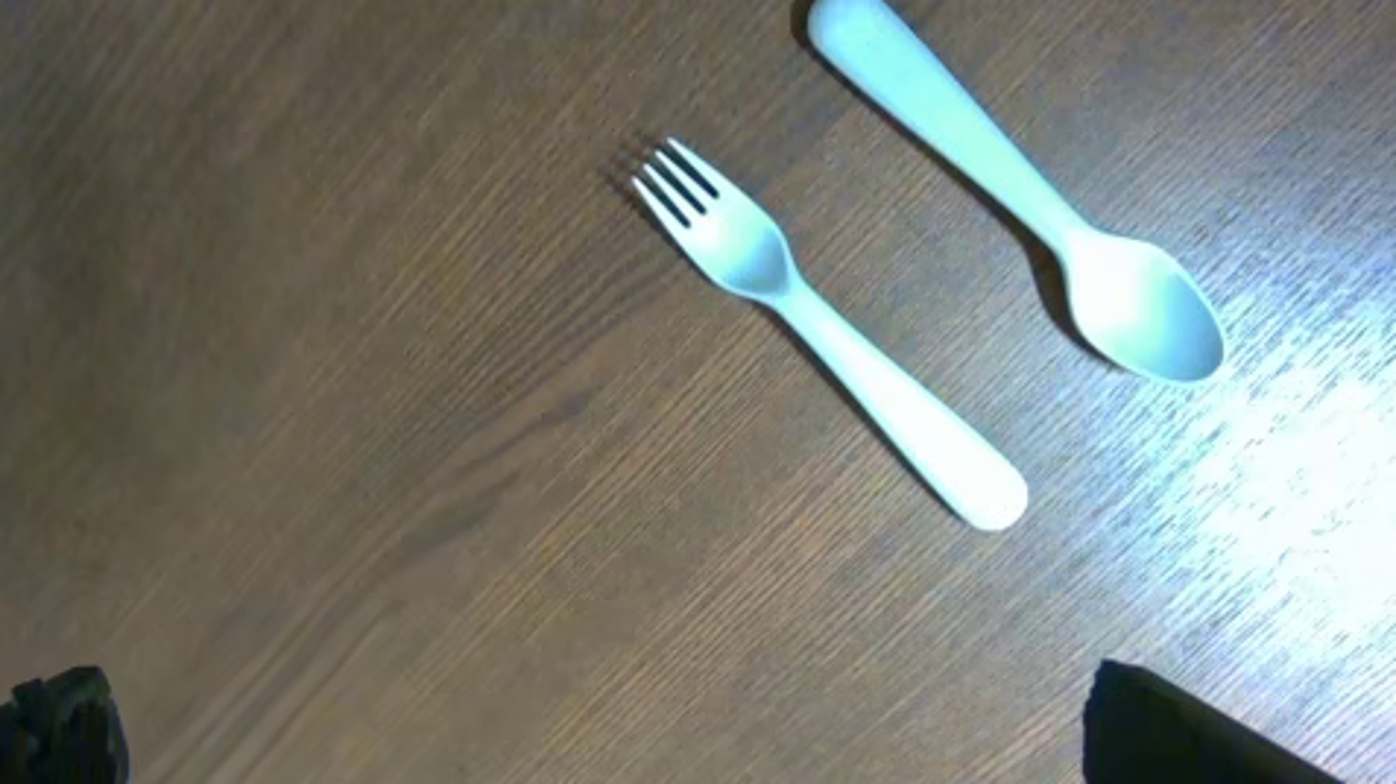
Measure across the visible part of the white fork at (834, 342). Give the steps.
Real size ≈ 16.0 cm
Edges: (649, 157), (1011, 519)
Size in pixels = √((1011 - 649)² + (519 - 157)²) = 512 px
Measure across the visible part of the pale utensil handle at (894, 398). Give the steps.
Real size ≈ 10.1 cm
Edges: (789, 293), (1016, 520)
Size in pixels = √((1016 - 789)² + (520 - 293)²) = 321 px
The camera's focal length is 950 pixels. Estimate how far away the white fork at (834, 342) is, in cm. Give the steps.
Depth = focal length × real size / size in pixels = 950 × 16.0 / 512 = 29.7 cm
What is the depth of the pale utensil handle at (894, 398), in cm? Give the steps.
Depth = focal length × real size / size in pixels = 950 × 10.1 / 321 = 29.9 cm
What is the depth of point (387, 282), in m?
0.308
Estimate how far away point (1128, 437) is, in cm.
29.6
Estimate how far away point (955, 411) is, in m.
0.300
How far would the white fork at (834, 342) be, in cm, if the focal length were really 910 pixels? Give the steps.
Depth = focal length × real size / size in pixels = 910 × 16.0 / 512 = 28.4 cm
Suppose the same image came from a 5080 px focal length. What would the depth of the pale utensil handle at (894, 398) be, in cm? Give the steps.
Depth = focal length × real size / size in pixels = 5080 × 10.1 / 321 = 159.8 cm
